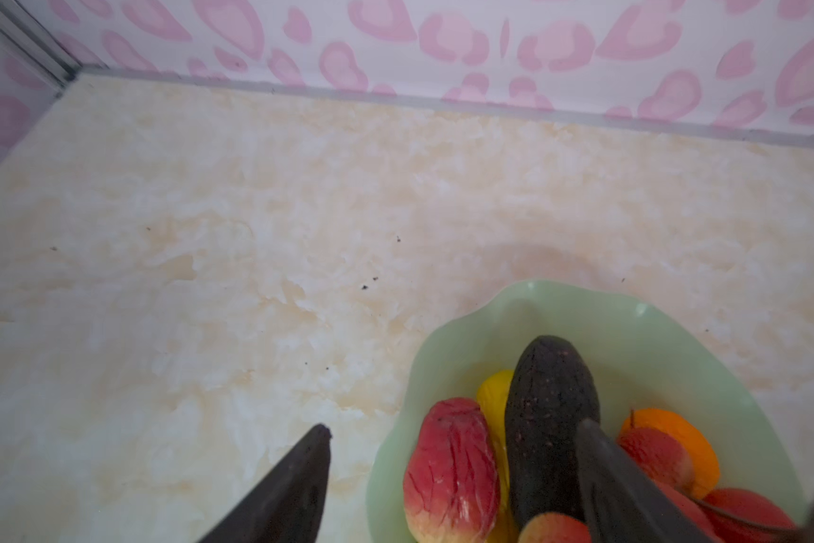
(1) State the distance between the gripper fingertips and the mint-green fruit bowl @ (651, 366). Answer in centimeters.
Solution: Approx. 16.9 cm.
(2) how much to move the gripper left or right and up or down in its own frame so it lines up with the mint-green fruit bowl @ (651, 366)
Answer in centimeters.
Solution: Right: 13.0 cm, down: 6.2 cm.
